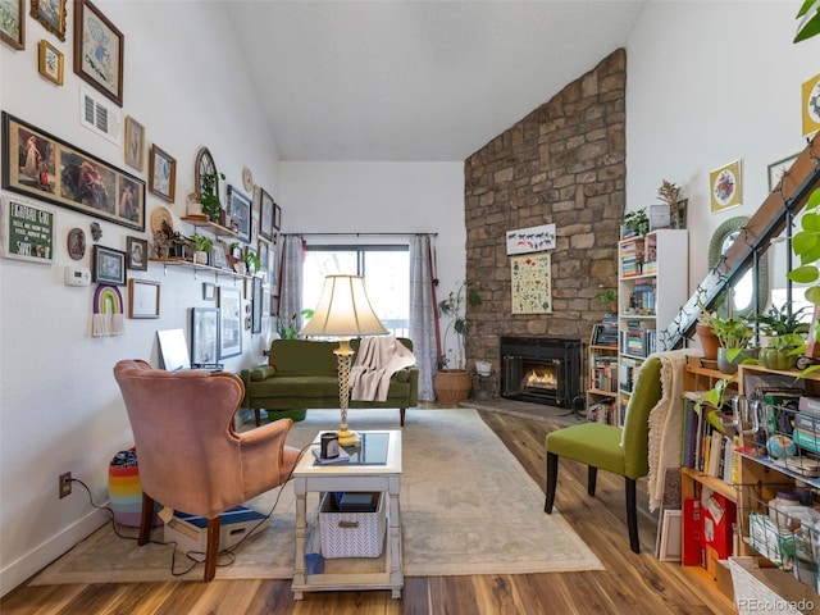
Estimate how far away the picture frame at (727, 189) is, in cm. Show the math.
Endpoints: (725, 165), (727, 209)
Actual size ≈ 32.6 cm
Size in pixels = √((727 - 725)² + (209 - 165)²) = 44 px
Focal length ≈ 430 px
Depth = focal length · actual size / size in pixels = 430 · 32.6 / 44 = 318.6 cm
